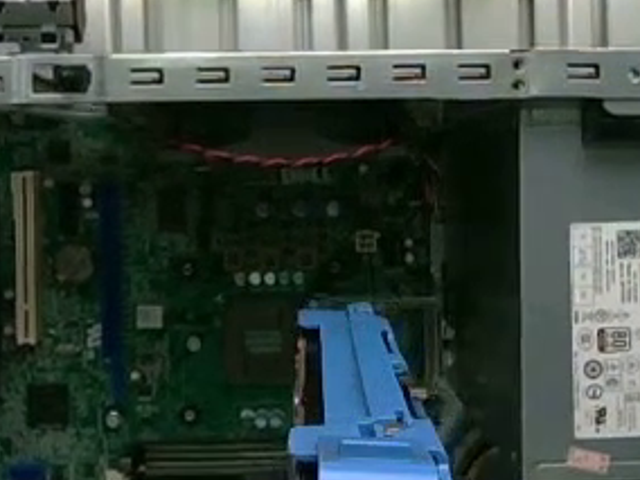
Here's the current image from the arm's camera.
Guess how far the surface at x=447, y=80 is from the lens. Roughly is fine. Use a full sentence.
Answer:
Seen from the camera, the surface at x=447, y=80 lies at a depth of 30 cm.
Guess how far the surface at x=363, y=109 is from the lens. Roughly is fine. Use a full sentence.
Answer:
Seen from the camera, the surface at x=363, y=109 lies at a depth of 32 cm.
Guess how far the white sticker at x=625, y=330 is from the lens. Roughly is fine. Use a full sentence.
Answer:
Seen from the camera, the white sticker at x=625, y=330 lies at a depth of 32 cm.
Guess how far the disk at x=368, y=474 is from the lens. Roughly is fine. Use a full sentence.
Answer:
Seen from the camera, the disk at x=368, y=474 lies at a depth of 13 cm.
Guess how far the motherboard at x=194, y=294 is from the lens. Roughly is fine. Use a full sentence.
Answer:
Seen from the camera, the motherboard at x=194, y=294 lies at a depth of 46 cm.
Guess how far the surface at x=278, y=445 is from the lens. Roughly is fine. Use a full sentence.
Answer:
Seen from the camera, the surface at x=278, y=445 lies at a depth of 47 cm.
